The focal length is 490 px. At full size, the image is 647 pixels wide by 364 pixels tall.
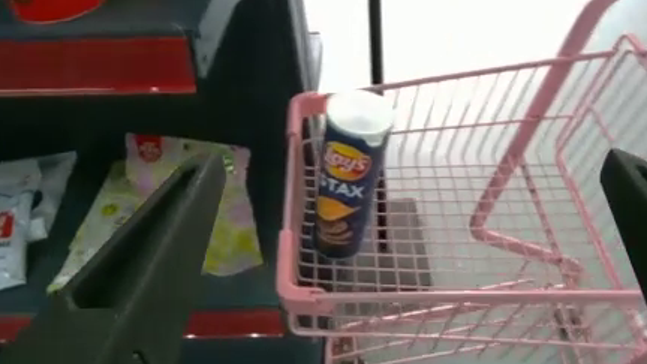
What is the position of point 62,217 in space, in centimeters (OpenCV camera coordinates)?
(-41.5, 5.8, 82.7)

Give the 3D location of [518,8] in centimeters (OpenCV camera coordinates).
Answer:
(99.2, -88.4, 240.6)

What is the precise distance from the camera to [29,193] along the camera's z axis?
804 millimetres

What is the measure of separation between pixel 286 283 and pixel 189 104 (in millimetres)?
458

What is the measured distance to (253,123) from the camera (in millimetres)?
831

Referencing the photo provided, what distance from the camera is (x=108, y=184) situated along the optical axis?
844mm

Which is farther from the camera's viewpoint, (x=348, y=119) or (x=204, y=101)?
(x=204, y=101)

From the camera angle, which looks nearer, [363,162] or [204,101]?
[363,162]

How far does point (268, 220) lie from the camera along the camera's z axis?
0.781 m

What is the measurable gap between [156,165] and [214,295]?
0.197 metres

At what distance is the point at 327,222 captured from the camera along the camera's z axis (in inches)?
22.08

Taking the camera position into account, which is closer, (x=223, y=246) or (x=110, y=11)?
(x=110, y=11)

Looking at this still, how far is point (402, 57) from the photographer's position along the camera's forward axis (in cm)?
219.3

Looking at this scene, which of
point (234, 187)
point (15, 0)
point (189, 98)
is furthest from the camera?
point (189, 98)

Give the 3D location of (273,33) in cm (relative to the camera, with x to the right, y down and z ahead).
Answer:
(-7.1, -21.3, 71.5)

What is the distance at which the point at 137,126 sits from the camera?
85.0 centimetres

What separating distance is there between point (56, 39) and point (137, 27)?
2.39 inches

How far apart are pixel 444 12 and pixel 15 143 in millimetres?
2039

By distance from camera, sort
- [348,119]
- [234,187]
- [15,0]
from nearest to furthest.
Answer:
1. [15,0]
2. [348,119]
3. [234,187]

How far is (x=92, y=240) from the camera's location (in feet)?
2.475

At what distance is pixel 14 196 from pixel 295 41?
49.5cm

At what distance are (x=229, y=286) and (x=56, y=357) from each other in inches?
25.87

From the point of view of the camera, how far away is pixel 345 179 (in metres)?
0.506
